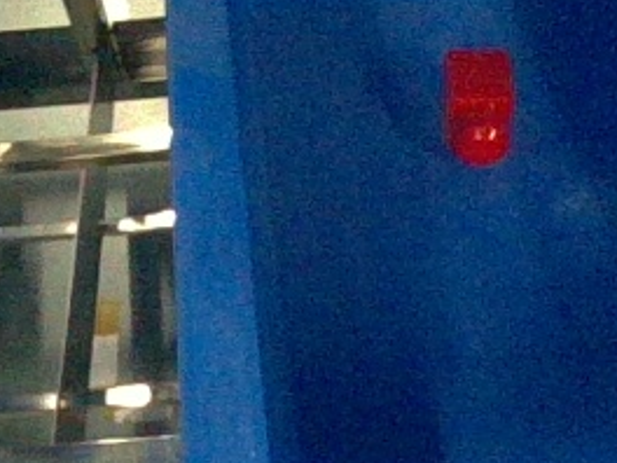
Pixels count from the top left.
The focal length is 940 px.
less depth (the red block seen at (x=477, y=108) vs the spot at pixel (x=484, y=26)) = the red block seen at (x=477, y=108)
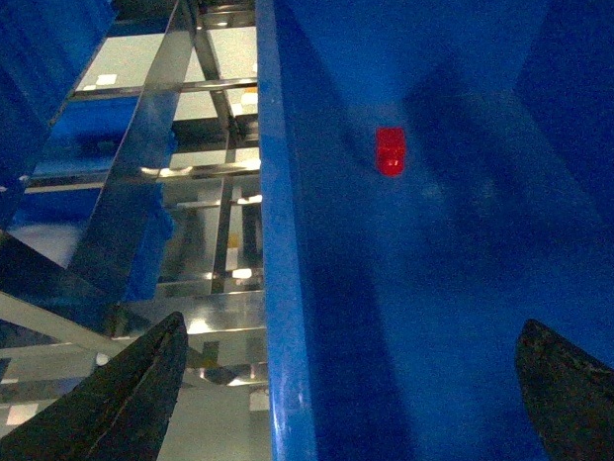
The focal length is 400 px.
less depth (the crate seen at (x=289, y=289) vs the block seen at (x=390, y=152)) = the crate
